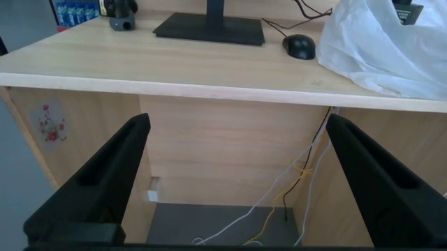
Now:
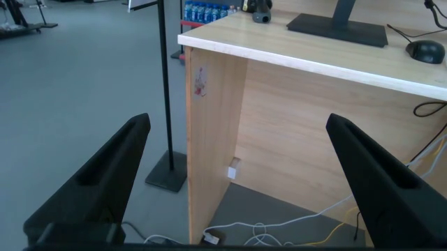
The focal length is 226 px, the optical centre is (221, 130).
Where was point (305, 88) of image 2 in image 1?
hidden
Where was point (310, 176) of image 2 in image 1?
[234, 175]
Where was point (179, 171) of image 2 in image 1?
hidden
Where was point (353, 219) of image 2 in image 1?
[280, 201]
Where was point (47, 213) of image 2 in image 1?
on the gripper
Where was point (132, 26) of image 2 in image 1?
out of view
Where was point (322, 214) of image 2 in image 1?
[256, 206]
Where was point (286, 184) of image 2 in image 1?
[213, 189]
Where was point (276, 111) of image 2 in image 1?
[182, 121]
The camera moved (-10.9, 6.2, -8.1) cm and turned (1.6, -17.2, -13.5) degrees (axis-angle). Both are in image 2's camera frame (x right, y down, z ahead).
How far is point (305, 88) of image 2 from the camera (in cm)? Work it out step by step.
In image 1: hidden, so can't triangulate
Depth by eye: about 83.7 cm
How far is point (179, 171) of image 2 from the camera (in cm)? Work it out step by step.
In image 1: hidden, so can't triangulate
Depth by eye: about 136.0 cm
